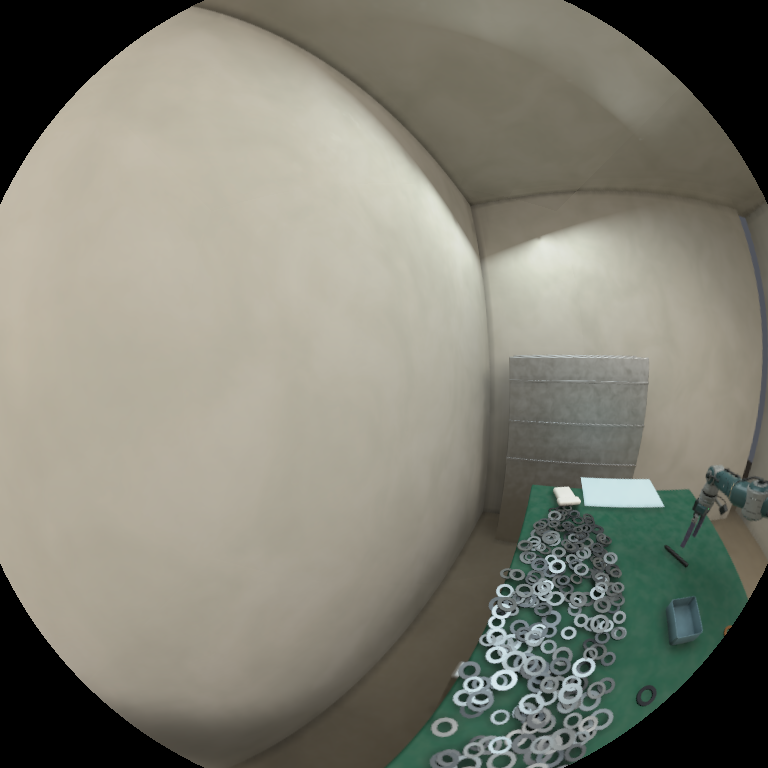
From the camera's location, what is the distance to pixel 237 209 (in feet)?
1.094

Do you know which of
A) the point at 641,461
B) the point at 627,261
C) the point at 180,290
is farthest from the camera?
the point at 641,461

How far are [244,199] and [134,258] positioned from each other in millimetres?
232

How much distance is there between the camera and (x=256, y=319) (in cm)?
39.9

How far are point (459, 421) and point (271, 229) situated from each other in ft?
3.747

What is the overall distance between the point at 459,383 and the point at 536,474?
33.11 inches

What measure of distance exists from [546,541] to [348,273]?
1049 millimetres

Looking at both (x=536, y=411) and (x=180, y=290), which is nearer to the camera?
(x=180, y=290)

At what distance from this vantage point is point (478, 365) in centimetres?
152.4

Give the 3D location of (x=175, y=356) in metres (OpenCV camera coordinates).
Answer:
(-0.306, -0.040, 0.286)

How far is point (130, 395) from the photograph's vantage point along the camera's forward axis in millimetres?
228

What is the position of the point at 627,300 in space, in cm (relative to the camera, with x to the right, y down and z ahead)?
(163.7, -56.1, 109.3)

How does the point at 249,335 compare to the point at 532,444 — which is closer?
the point at 249,335

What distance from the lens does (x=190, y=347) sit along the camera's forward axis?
0.305m

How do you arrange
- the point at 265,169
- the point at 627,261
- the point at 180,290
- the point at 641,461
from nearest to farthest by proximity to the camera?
the point at 180,290, the point at 265,169, the point at 627,261, the point at 641,461

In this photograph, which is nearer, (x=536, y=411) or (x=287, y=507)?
(x=287, y=507)

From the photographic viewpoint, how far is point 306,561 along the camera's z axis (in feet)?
1.554

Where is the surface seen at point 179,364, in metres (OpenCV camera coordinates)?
(-0.302, -0.029, 0.292)

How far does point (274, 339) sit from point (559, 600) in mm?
967

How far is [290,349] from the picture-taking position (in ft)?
1.514

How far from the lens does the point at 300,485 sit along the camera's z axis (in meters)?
0.478

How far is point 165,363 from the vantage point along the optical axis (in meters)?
0.273

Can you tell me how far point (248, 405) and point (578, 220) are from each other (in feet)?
7.065
